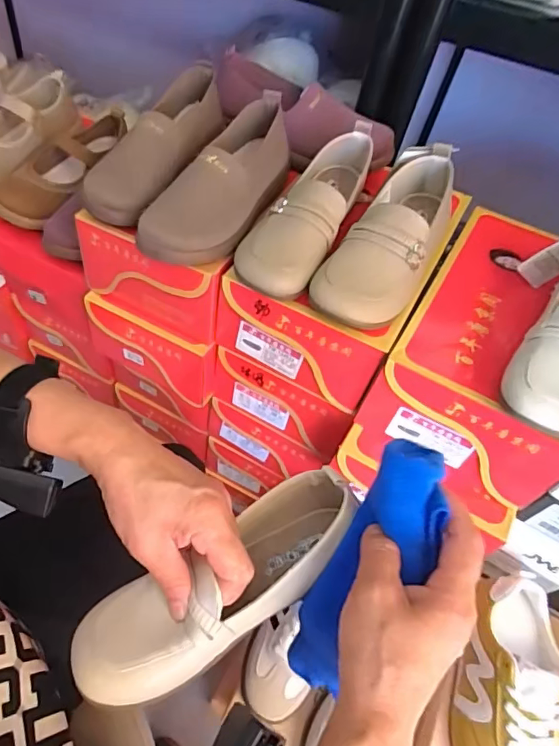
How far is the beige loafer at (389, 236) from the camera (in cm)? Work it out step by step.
Edges: (451, 147), (326, 316)
True span across the line of sight ≈ 21.1 cm
Span in the image = sqrt((451 - 326)^2 + (316 - 147)^2) = 210 px
Focal length ≈ 500 px
Distance = focal length * true span / span in the image = 500 * 21.1 / 210 = 50.2 cm
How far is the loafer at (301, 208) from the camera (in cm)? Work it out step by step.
Edges: (362, 130), (258, 291)
True span across the line of sight ≈ 20.4 cm
Span in the image = sqrt((362 - 258)^2 + (291 - 130)^2) = 192 px
Distance = focal length * true span / span in the image = 500 * 20.4 / 192 = 53.1 cm
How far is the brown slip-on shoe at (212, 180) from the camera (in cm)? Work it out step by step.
Edges: (284, 113), (146, 255)
True span across the line of sight ≈ 21.2 cm
Span in the image = sqrt((284 - 146)^2 + (255 - 113)^2) = 198 px
Distance = focal length * true span / span in the image = 500 * 21.2 / 198 = 53.5 cm
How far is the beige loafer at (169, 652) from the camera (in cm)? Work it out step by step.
Edges: (74, 685), (357, 501)
True span across the line of sight ≈ 23.6 cm
Span in the image = sqrt((357 - 74)^2 + (685 - 501)^2) = 338 px
Distance = focal length * true span / span in the image = 500 * 23.6 / 338 = 34.9 cm
